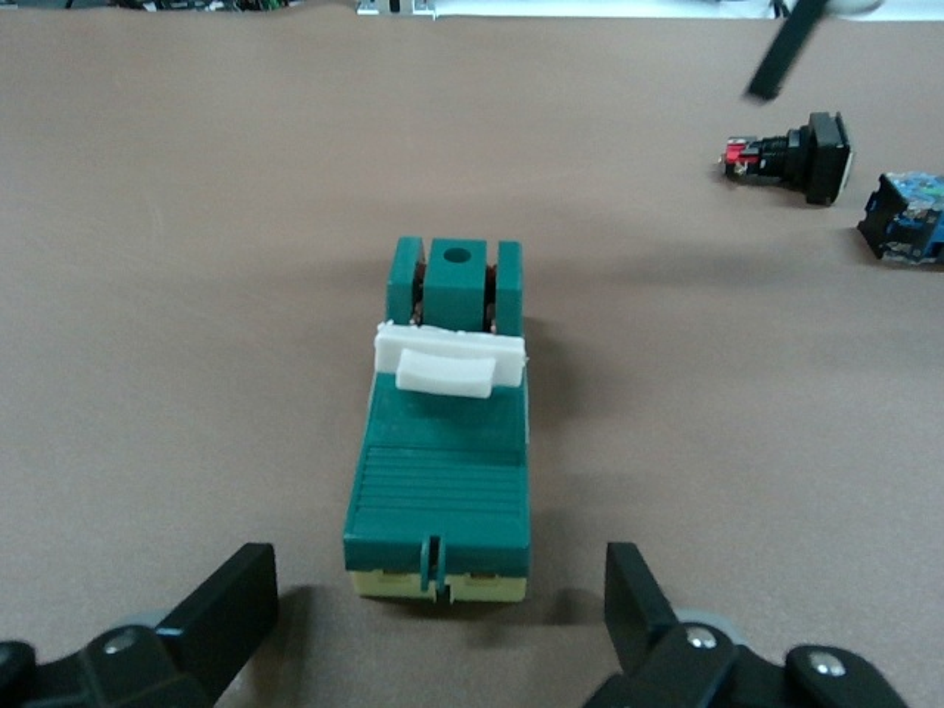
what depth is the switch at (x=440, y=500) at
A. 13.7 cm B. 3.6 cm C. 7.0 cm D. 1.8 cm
A. 13.7 cm
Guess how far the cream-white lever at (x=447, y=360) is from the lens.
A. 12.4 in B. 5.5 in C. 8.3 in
B. 5.5 in
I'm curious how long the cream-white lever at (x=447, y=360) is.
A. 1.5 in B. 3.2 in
A. 1.5 in
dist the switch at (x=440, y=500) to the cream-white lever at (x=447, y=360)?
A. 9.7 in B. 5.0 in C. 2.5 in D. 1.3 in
D. 1.3 in
